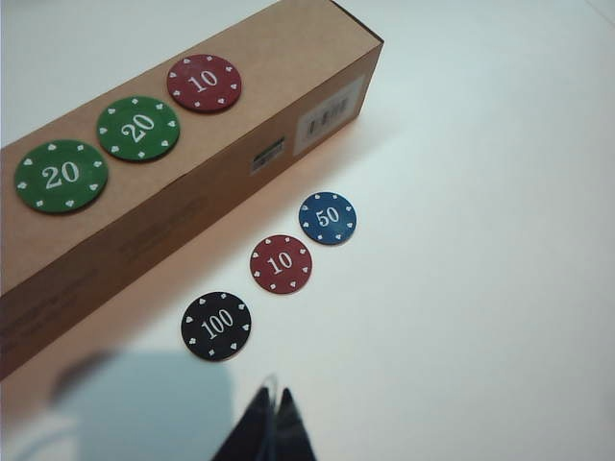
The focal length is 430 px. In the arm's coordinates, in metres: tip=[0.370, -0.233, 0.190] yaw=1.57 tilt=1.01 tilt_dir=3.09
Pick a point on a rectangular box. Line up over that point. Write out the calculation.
Rectangular box: pixel (304, 57)
Spot straight below the gripper: (266, 445)
Offset right in the image ≈ 0.005 m
Offset up in the image ≈ 0.200 m
Image right, in the arm's axes = (cos(yaw), sin(yaw)) = (cos(1.57), sin(1.57)) = (0.001, 1.000)
Image up, in the arm's axes = (-sin(yaw), cos(yaw)) = (-1.000, 0.001)
Move = offset right * image right + offset up * image up = 0.005 * (0.001, 1.000) + 0.200 * (-1.000, 0.001) = (-0.200, 0.005) m
New position = tip + move = (0.370, -0.233) + (-0.200, 0.005) = (0.170, -0.228) m
Length of the move = sqrt((-0.200)^2 + 0.005^2) = 0.200 m
Lined up already (within 0.02 m)? 0.200 >= 0.02, so no
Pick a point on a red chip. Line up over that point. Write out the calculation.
Red chip: pixel (204, 82)
Spot straight below the gripper: (266, 445)
Offset right in the image ≈ -0.047 m
Offset up in the image ≈ 0.168 m
Image right, in the arm's axes = (cos(yaw), sin(yaw)) = (cos(1.57), sin(1.57)) = (0.001, 1.000)
Image up, in the arm's axes = (-sin(yaw), cos(yaw)) = (-1.000, 0.001)
Move = offset right * image right + offset up * image up = -0.047 * (0.001, 1.000) + 0.168 * (-1.000, 0.001) = (-0.168, -0.047) m
New position = tip + move = (0.370, -0.233) + (-0.168, -0.047) = (0.202, -0.280) m
Length of the move = sqrt((-0.168)^2 + (-0.047)^2) = 0.174 m
Lined up already (within 0.02 m)? 0.174 >= 0.02, so no
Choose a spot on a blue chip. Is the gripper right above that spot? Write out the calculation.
Blue chip: pixel (328, 216)
Spot straight below the gripper: (266, 445)
Offset right in the image ≈ 0.030 m
Offset up in the image ≈ 0.137 m
Image right, in the arm's axes = (cos(yaw), sin(yaw)) = (cos(1.57), sin(1.57)) = (0.001, 1.000)
Image up, in the arm's axes = (-sin(yaw), cos(yaw)) = (-1.000, 0.001)
Move = offset right * image right + offset up * image up = 0.030 * (0.001, 1.000) + 0.137 * (-1.000, 0.001) = (-0.137, 0.030) m
New position = tip + move = (0.370, -0.233) + (-0.137, 0.030) = (0.233, -0.203) m
Length of the move = sqrt((-0.137)^2 + 0.030^2) = 0.140 m
Lined up (within 0.02 m)? 0.140 >= 0.02, so no
